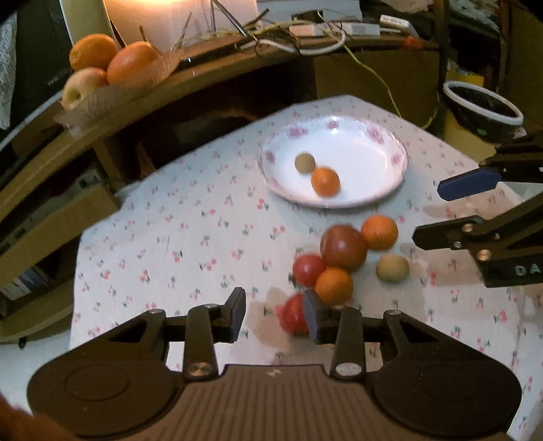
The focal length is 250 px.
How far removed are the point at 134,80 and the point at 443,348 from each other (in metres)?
0.396

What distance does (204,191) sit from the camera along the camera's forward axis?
330 millimetres

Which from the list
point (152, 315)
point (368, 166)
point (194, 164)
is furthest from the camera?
point (194, 164)

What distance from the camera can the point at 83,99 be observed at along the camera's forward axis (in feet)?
0.728

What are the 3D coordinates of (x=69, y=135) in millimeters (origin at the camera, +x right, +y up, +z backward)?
(-355, 173, -305)

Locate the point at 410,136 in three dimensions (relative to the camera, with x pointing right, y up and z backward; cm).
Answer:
(21.3, 15.3, -33.2)

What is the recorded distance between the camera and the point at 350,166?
0.984ft

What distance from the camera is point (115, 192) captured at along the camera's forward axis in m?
0.373

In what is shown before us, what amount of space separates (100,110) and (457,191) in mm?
425

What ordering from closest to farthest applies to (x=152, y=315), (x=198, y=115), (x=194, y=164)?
(x=152, y=315) → (x=194, y=164) → (x=198, y=115)

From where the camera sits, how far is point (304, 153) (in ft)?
0.966

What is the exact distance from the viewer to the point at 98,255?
0.951ft

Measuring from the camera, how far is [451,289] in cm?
18.5

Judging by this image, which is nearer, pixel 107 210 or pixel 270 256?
pixel 270 256

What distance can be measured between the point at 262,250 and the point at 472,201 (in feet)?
0.853

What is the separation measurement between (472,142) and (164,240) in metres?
0.727

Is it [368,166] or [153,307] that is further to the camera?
[368,166]

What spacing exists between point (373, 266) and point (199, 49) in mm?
521

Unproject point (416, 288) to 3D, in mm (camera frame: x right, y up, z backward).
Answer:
(127, -47, -195)

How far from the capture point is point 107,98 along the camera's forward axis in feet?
0.821

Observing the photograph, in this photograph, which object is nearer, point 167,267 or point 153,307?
point 153,307

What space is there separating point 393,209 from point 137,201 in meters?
0.356

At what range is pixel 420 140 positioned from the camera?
321 millimetres
